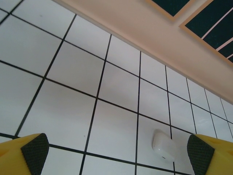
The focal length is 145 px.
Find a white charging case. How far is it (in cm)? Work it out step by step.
Location: (163, 145)
Edge pixels: (153, 137), (176, 154)
Apparent size = √((176 - 153)² + (154 - 137)²) = 29 px
True size ≈ 5.8 cm
Depth = focal length · true size / apparent size = 145 · 5.8 / 29 = 29.0 cm
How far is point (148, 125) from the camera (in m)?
0.32
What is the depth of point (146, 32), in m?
0.41
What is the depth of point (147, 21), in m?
0.39
